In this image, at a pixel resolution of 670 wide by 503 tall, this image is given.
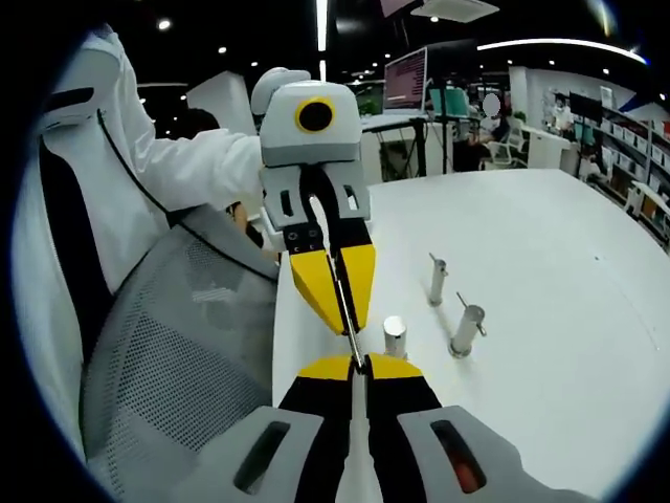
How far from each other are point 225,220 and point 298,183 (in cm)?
21.7

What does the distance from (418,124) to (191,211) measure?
64.1 cm

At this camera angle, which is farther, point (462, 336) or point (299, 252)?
point (462, 336)

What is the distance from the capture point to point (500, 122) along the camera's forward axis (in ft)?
5.13

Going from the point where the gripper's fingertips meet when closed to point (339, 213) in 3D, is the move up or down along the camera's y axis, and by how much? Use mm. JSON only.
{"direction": "up", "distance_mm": 90}

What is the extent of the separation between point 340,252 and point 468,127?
2.49 m

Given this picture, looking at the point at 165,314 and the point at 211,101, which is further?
the point at 211,101

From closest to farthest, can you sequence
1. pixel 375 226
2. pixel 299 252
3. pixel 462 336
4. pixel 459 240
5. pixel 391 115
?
pixel 299 252
pixel 462 336
pixel 459 240
pixel 375 226
pixel 391 115

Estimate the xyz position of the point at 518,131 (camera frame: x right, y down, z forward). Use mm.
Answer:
(2445, -1799, 2092)

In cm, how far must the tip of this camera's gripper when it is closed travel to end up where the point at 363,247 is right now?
6.8

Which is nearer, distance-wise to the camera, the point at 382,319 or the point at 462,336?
the point at 462,336

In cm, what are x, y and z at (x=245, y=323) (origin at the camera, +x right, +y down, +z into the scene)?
(-14.2, 9.2, 27.7)

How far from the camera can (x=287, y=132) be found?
0.13 meters

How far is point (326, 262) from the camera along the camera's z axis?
0.12 meters

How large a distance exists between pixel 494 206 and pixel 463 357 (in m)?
0.38

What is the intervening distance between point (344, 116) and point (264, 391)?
305 mm

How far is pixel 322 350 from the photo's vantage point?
232 mm

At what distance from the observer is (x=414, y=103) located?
1.874 feet

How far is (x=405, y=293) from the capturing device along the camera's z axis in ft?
0.92

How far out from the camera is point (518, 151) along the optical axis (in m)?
2.25

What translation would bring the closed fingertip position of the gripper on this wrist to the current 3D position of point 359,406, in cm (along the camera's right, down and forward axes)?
(0.7, 7.7, 5.0)

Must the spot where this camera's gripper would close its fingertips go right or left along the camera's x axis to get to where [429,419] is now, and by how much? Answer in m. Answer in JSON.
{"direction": "right", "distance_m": 0.020}

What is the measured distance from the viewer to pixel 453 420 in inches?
1.83

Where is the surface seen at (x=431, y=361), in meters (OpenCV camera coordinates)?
(0.086, 0.106, 0.199)

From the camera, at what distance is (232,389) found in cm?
19.8

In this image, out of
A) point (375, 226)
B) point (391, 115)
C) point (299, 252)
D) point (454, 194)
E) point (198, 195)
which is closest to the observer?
point (299, 252)

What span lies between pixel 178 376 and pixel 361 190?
0.824 ft
